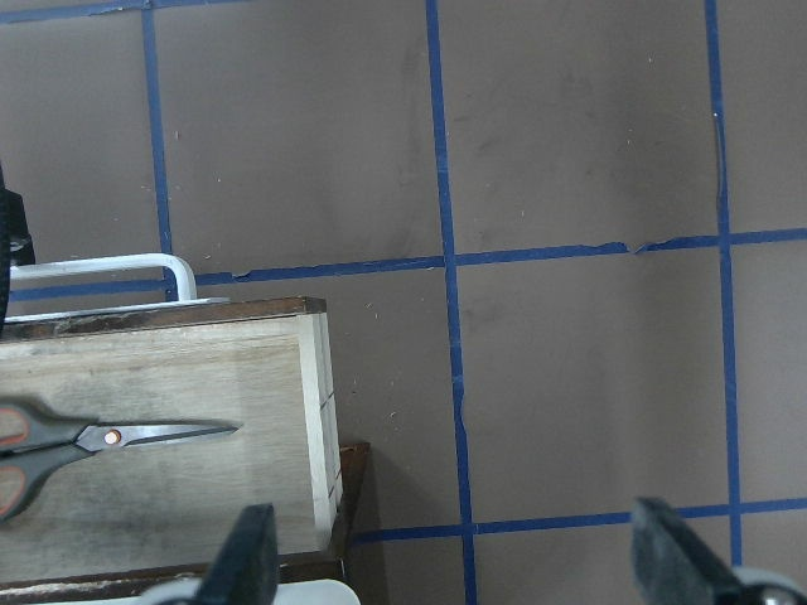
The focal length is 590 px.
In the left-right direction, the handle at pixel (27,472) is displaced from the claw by 0.241 m left.
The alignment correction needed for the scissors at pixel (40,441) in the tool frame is 0.235 m left and 0.046 m down.
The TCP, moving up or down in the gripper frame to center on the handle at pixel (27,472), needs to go 0.062 m down.
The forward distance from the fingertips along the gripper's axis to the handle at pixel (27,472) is 0.181 m.
